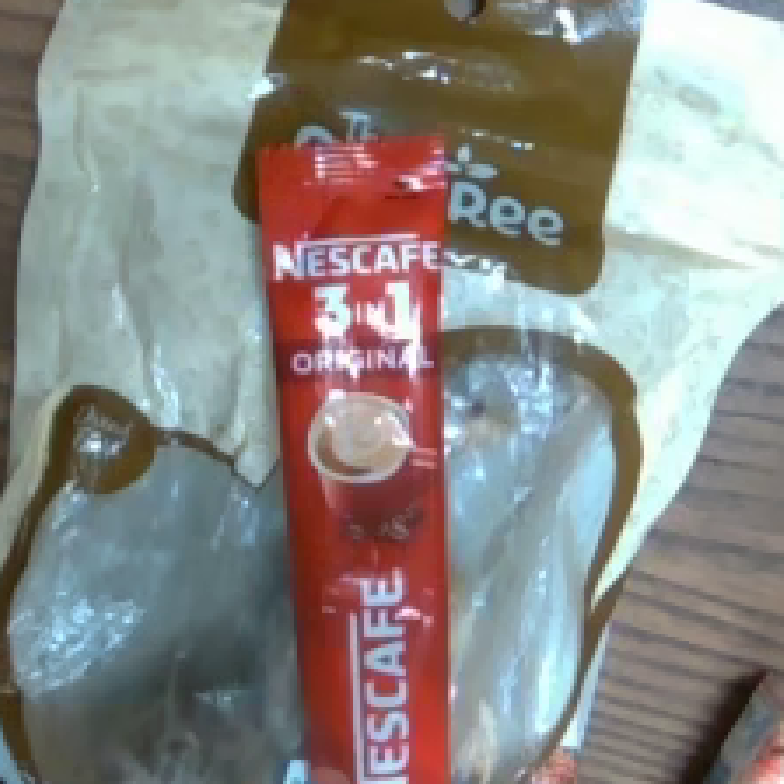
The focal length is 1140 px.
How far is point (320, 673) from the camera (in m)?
0.21
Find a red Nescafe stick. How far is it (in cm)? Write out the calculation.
Position in the image: (348, 194)
Edge pixels: (292, 548), (445, 547)
Apparent size = √((445 - 292)² + (548 - 547)²) = 153 px
Real size ≈ 2.8 cm
Distance = focal length × real size / apparent size = 1140 × 2.8 / 153 = 20.9 cm
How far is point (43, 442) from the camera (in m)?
0.23
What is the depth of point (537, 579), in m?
0.23
